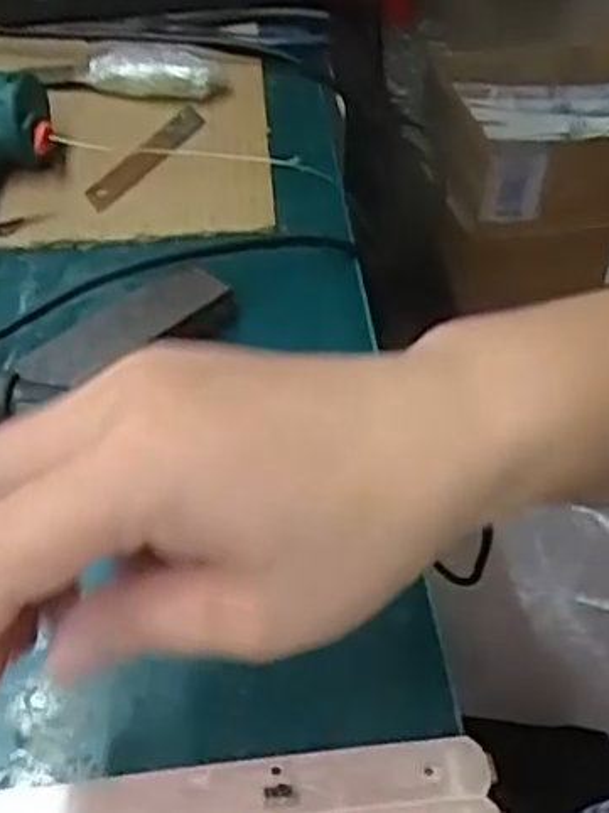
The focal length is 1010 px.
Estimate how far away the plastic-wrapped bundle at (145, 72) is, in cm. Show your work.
Edges: (84, 73), (224, 79)
True size ≈ 7.5 cm
Size in pixels = √((224 − 84)² + (79 − 73)²) = 140 px
Distance from the camera = focal length × true size / size in pixels = 1010 × 7.5 / 140 = 54.1 cm
